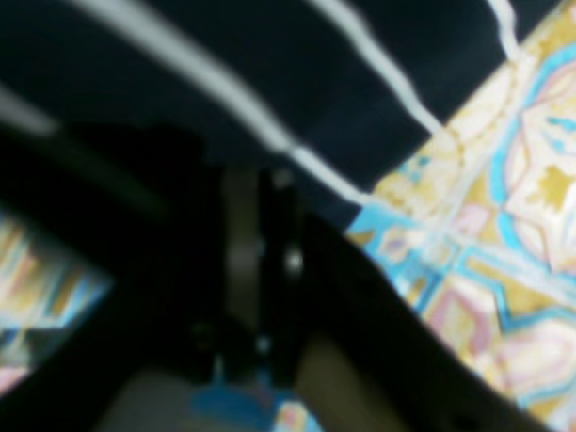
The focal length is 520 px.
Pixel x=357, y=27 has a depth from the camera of 15.0 cm.
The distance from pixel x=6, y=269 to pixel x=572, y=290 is 18.7 cm.
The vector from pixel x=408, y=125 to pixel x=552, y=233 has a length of 6.6 cm.
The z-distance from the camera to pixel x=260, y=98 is 14.8 cm.
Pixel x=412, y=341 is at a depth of 7.2 cm.
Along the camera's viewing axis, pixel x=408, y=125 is 16.0 cm out.
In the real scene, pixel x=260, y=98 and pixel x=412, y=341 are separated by 9.5 cm, point to point.
